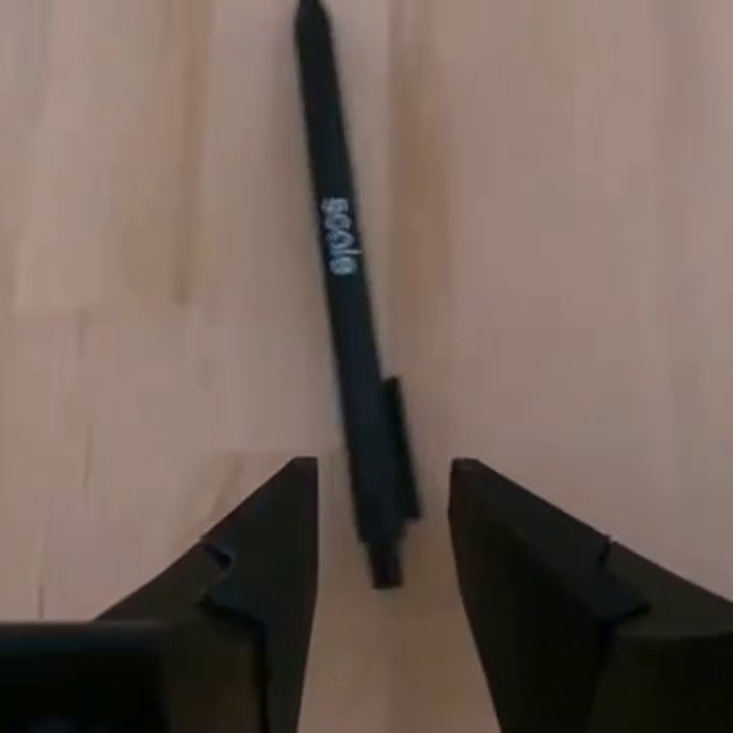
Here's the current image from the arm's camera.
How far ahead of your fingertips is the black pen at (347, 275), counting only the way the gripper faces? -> Around 4.5 cm forward.
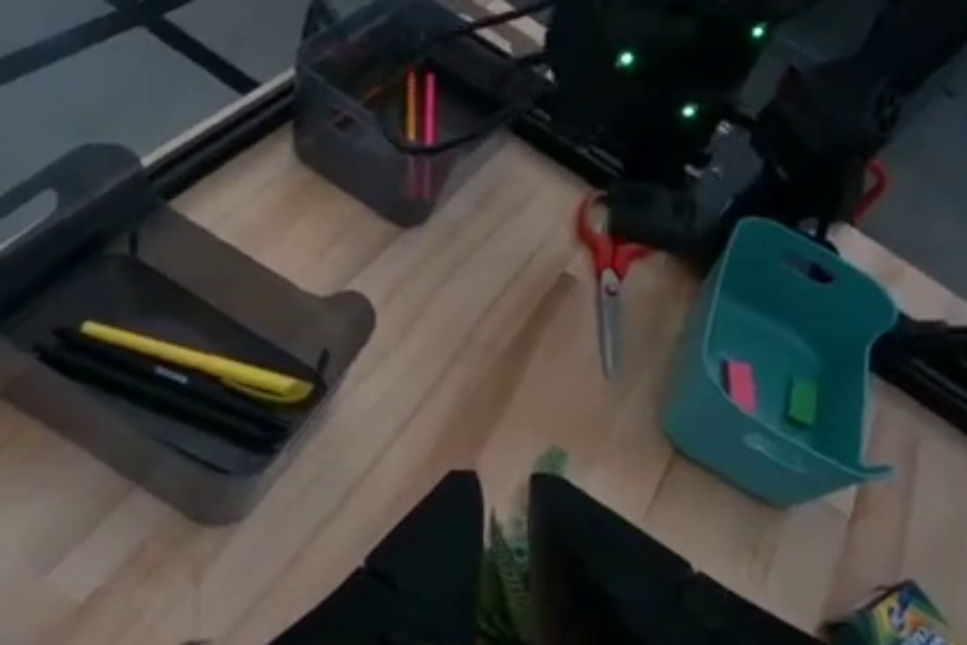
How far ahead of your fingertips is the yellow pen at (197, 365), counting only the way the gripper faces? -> Around 32.3 cm forward.
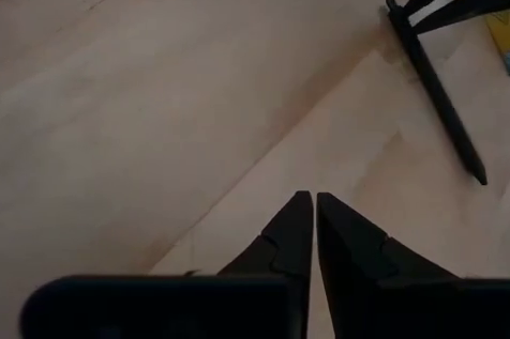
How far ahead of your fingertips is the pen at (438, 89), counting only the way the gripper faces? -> Around 14.5 cm forward.
